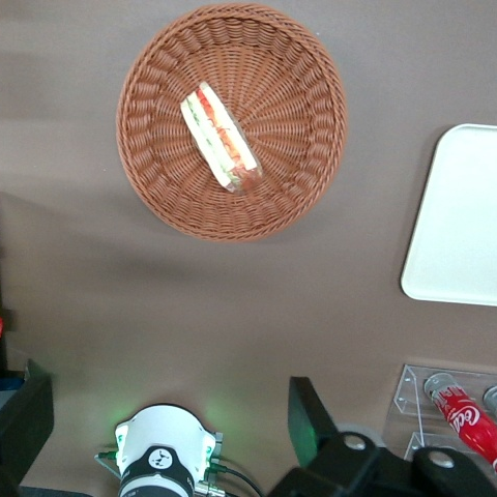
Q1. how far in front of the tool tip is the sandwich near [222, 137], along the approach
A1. 34.3 centimeters

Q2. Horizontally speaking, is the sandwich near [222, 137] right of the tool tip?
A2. yes

